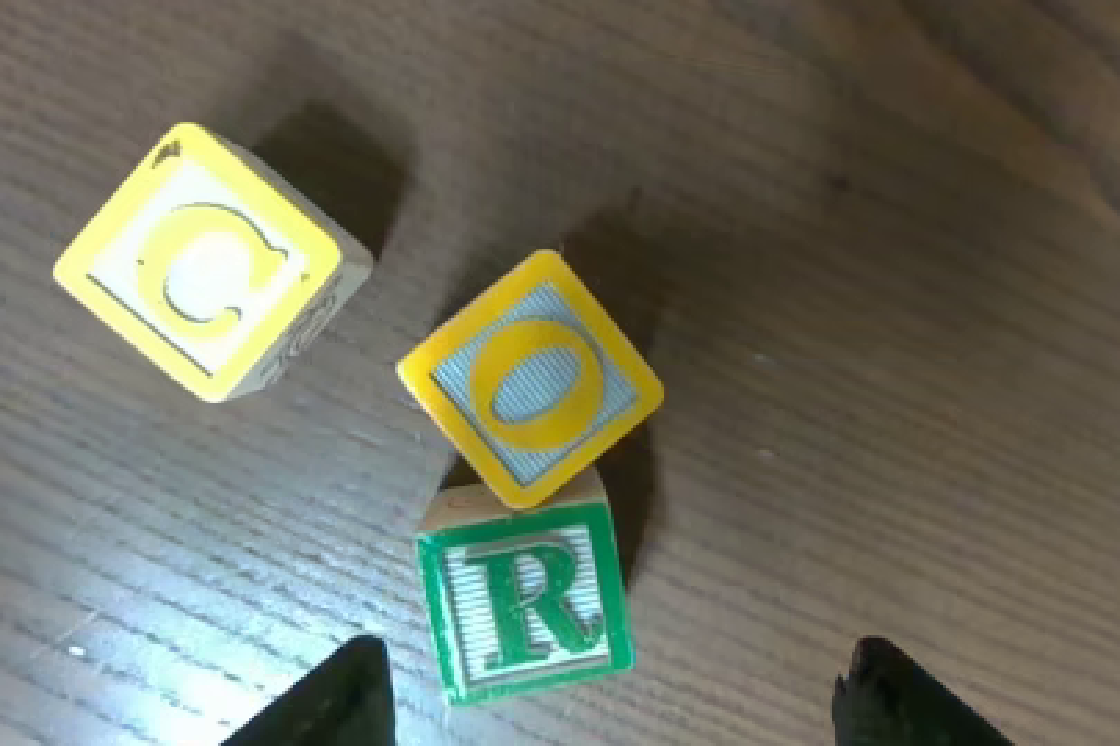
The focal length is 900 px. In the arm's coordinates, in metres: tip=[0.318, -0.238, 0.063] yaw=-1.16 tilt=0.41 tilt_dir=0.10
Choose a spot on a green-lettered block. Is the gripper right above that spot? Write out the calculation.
Green-lettered block: pixel (526, 598)
Spot straight below the gripper: (565, 581)
Gap right in the picture ~ -0.007 m
Gap up in the picture ~ -0.003 m
Picture right, in the arm's axes = (cos(yaw), sin(yaw)) = (cos(-1.16), sin(-1.16)) = (0.399, -0.917)
Picture up, in the arm's axes = (-sin(yaw), cos(yaw)) = (0.917, 0.399)
Move = gap right * picture right + gap up * picture up = -0.007 * (0.399, -0.917) + (-0.003) * (0.917, 0.399) = (-0.006, 0.005) m
Goal = tip + move = (0.318, -0.238) + (-0.006, 0.005) = (0.312, -0.233) m
Distance to move = sqrt((-0.006)**2 + 0.005**2) = 0.008 m
Lined up (within 0.02 m)? 0.008 < 0.02, so yes
